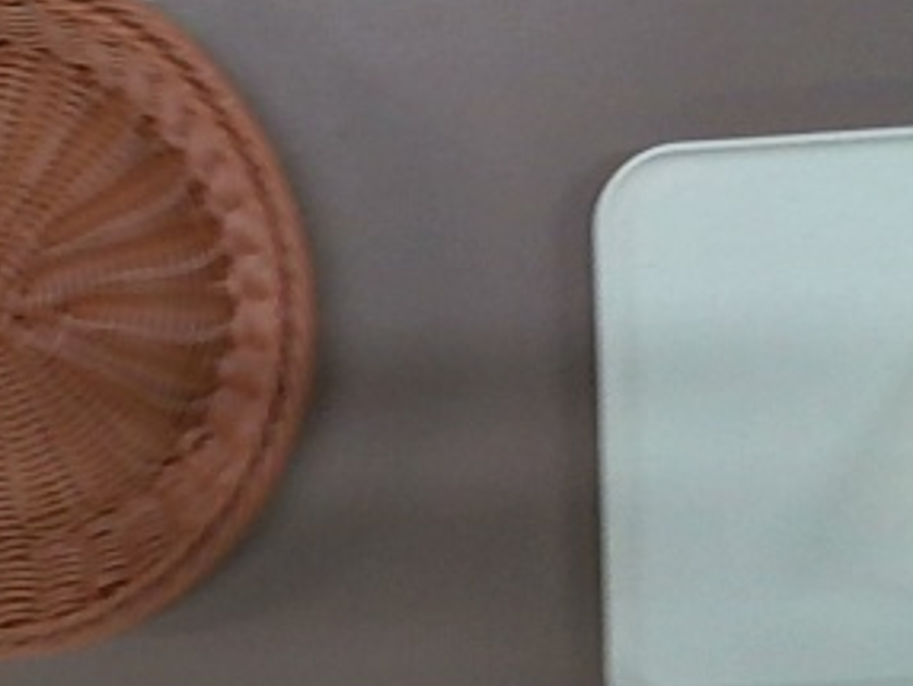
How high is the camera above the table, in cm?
53.6
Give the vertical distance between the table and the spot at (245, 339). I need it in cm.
3.1
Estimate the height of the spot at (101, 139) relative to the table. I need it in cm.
1.5
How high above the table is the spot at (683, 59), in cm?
0.0
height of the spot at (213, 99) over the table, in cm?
5.8
